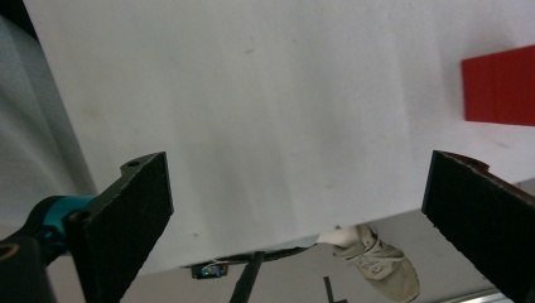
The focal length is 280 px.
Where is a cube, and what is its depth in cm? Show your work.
Position in the image: (499, 86)
Edges: (497, 52), (497, 123)
Span in pixels = 123 − 52 = 71 px
Actual span ≈ 3.1 cm
Distance from the camera = focal length × actual span ÷ span in pixels = 280 × 3.1 ÷ 71 = 12.2 cm
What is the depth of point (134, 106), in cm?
13.5
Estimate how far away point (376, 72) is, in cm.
13.9
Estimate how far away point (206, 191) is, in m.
0.143
